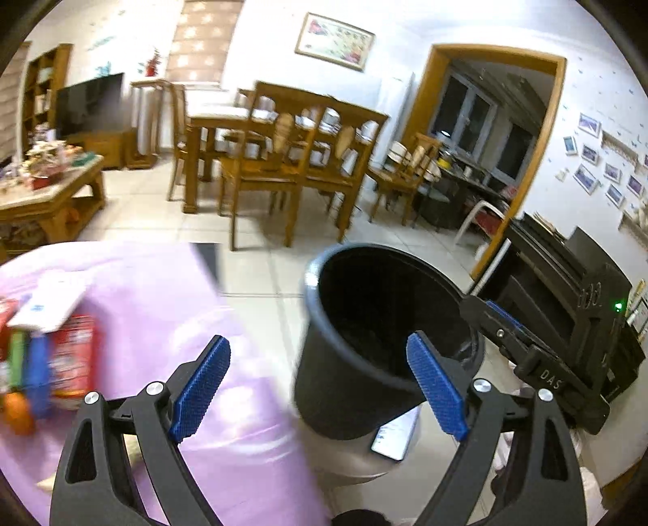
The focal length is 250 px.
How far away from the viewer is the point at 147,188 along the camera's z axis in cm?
191.2

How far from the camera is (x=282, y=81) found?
2.52 metres

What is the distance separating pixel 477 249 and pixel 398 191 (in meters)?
1.33

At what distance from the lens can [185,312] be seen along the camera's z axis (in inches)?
9.05

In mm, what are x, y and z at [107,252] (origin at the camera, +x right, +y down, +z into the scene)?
(-289, -27, 253)

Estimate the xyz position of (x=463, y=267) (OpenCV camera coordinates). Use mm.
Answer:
(1501, -46, 2308)

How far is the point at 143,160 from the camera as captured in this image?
226.1 centimetres

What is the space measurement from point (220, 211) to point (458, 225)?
309.1 centimetres

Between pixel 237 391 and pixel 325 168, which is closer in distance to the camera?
pixel 237 391

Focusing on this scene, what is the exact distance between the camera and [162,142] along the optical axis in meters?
2.49

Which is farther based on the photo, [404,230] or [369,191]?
[369,191]

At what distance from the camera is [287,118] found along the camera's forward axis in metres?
1.13

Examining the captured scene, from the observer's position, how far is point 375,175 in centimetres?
239.0

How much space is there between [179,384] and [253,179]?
1.38 metres

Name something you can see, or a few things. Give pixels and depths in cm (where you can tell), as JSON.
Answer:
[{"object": "purple cloth", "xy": [162, 291], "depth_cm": 24.0}, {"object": "cluttered coffee table", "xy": [48, 190]}, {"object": "phone", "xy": [394, 440]}, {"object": "black piano", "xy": [567, 275]}, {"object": "white card", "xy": [48, 323]}, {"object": "black round bin", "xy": [348, 388]}]

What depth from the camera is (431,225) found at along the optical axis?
116.60 inches

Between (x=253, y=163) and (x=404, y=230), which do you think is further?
(x=404, y=230)

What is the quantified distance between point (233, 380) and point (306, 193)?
2583 mm
